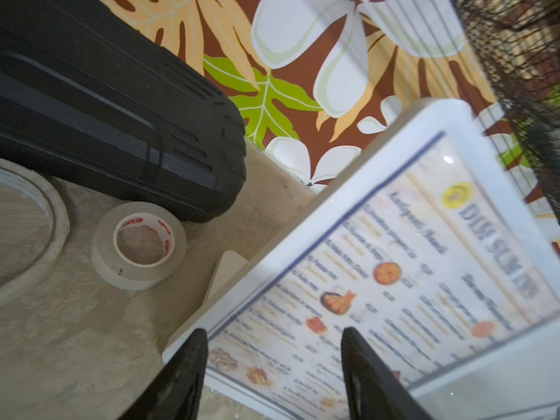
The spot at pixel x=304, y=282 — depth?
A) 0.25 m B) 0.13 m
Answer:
B) 0.13 m
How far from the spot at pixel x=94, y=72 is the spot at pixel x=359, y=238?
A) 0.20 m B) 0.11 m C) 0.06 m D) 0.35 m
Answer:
A) 0.20 m
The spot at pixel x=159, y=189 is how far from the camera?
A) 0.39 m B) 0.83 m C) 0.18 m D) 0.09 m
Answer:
C) 0.18 m
